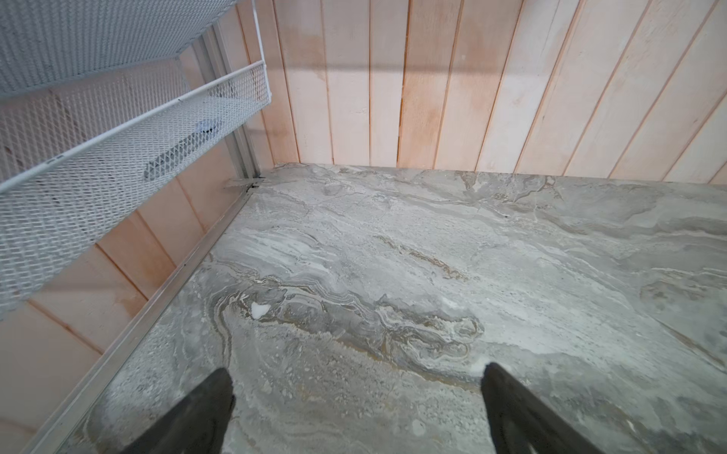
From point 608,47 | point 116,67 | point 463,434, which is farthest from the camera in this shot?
point 608,47

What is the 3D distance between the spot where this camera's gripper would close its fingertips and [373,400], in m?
0.140

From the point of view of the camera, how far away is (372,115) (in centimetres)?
43.1

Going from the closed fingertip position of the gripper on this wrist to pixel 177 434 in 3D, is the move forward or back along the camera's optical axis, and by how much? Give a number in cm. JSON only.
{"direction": "back", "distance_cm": 2.8}

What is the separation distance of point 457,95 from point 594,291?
0.990 feet

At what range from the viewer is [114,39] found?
22.2cm

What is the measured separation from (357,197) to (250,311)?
0.733 ft

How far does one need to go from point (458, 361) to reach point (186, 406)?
0.218 m

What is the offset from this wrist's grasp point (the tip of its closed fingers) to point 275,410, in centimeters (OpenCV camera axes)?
(-6.5, 8.3, 11.3)

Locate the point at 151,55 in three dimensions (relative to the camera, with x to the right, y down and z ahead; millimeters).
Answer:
(-223, -182, 278)

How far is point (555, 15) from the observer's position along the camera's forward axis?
325mm

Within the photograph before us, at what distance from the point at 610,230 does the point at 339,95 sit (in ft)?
1.411

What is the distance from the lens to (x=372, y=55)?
0.381 metres

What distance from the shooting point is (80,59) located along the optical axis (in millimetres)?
212

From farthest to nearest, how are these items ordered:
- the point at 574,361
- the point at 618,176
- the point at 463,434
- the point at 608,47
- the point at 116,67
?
the point at 618,176
the point at 608,47
the point at 116,67
the point at 574,361
the point at 463,434

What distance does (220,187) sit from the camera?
456 mm

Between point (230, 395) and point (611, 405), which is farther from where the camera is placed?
point (611, 405)

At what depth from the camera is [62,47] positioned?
19.2 centimetres

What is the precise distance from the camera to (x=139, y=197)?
0.633 feet

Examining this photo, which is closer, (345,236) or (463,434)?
(463,434)

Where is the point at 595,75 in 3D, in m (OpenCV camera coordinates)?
(0.331, -0.206, 0.353)

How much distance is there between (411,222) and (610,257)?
24.0 centimetres

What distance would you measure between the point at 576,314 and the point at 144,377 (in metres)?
0.413

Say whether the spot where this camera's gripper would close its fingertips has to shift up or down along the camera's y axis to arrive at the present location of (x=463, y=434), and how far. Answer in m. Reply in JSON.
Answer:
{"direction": "down", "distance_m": 0.091}

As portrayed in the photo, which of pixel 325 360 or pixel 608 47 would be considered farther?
pixel 608 47

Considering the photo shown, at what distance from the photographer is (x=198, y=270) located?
1.034ft

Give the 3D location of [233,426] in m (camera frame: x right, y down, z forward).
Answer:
(-0.097, 0.142, 0.200)
